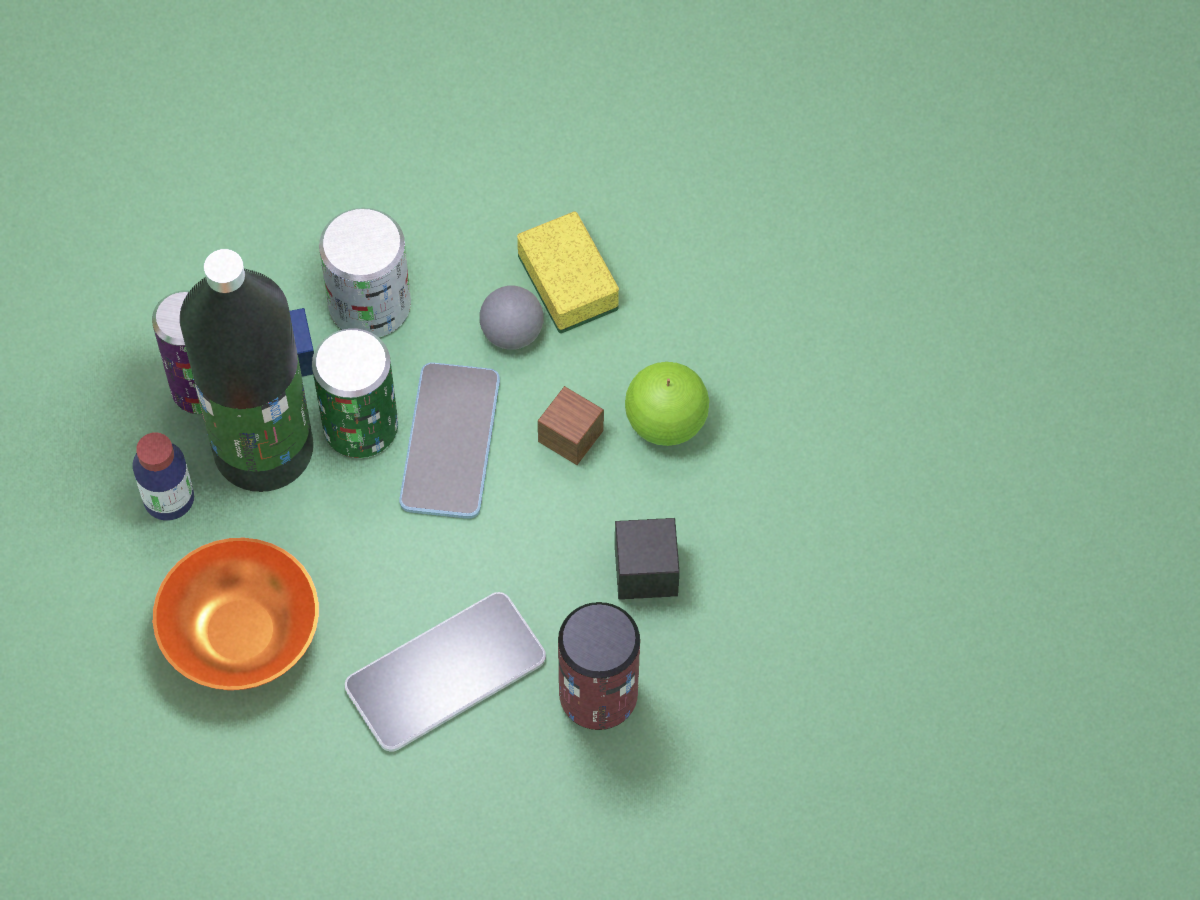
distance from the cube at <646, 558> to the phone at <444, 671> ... 19 cm
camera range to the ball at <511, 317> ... 252 cm
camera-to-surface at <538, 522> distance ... 249 cm
